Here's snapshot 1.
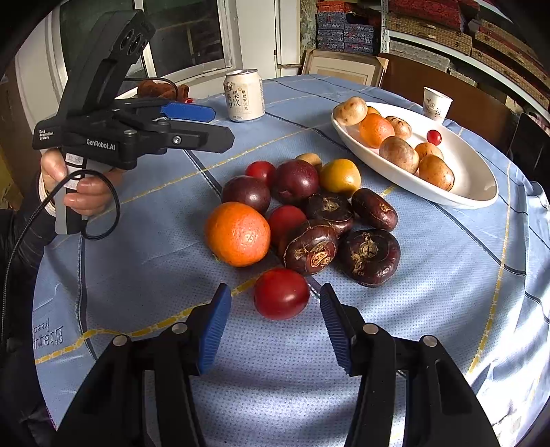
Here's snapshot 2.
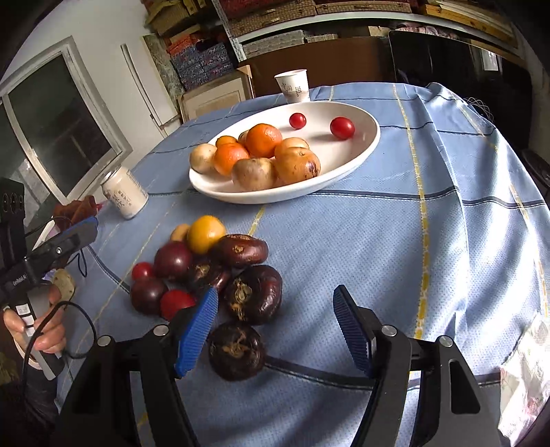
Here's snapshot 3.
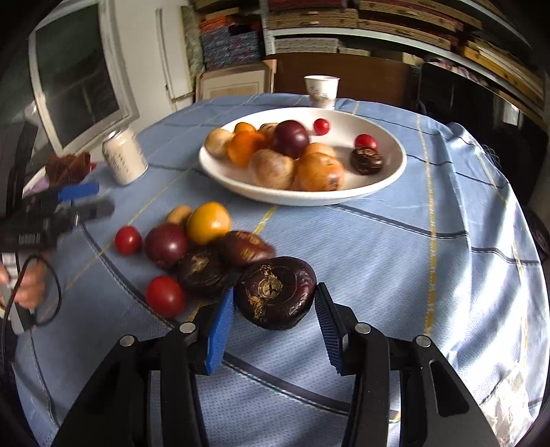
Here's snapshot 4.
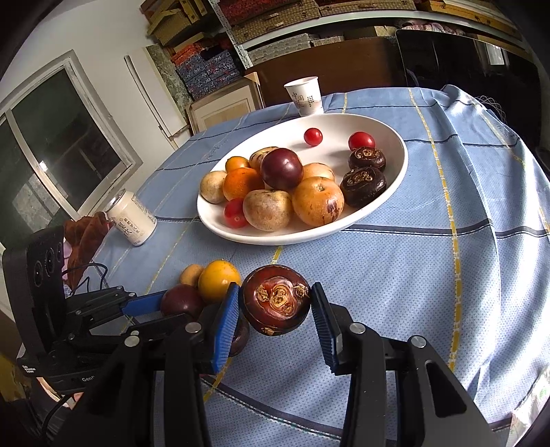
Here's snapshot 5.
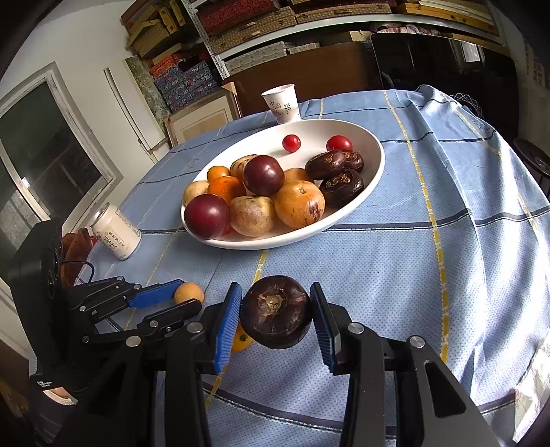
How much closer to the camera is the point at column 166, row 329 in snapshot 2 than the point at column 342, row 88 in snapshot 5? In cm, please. 85.5
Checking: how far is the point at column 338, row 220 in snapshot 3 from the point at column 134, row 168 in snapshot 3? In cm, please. 31.0
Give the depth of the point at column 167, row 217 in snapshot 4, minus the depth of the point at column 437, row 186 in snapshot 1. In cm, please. 17.9
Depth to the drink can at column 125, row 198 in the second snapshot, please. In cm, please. 28.9
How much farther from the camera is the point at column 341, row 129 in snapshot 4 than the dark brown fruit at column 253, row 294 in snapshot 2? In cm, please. 13.5
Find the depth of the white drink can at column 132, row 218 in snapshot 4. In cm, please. 28.2
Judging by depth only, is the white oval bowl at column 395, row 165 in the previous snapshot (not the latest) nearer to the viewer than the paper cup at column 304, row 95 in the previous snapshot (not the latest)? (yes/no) Yes.
